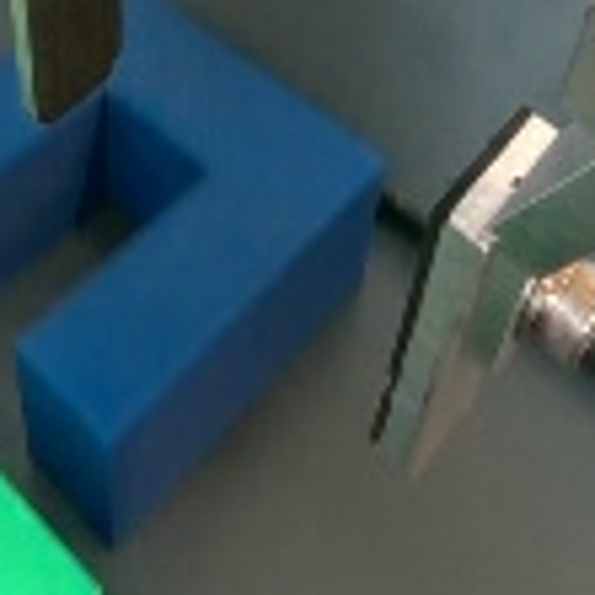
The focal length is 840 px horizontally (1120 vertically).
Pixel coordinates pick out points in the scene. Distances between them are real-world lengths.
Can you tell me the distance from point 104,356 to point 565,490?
116mm

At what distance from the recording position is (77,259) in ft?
0.78

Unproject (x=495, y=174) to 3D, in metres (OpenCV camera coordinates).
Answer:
(0.026, -0.012, 0.119)

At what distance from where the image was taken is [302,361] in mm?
227

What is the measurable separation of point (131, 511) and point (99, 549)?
10 mm

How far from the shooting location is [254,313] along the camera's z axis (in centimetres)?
19.8

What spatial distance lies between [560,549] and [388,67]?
11.5cm

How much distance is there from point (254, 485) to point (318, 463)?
0.056 feet

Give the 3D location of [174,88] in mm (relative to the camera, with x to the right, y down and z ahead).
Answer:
(-34, -43, 235)

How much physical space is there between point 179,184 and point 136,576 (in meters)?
0.08

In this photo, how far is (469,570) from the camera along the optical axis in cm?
19.8

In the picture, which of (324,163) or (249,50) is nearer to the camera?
(324,163)

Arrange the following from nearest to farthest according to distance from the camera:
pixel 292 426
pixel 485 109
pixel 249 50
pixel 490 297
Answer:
pixel 490 297 → pixel 292 426 → pixel 485 109 → pixel 249 50

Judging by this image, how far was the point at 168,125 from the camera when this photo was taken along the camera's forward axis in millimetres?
226

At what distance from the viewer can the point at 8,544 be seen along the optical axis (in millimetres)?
150

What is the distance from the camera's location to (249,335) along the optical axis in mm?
200

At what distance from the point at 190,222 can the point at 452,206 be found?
0.10 metres

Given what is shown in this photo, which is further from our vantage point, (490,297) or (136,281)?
(136,281)

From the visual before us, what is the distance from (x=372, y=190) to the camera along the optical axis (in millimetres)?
228

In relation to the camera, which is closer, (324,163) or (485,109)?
(324,163)

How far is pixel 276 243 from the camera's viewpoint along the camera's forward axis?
205mm

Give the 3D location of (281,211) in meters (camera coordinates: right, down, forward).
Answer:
(-0.004, -0.016, 0.212)

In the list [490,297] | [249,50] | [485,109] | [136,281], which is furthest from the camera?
[249,50]
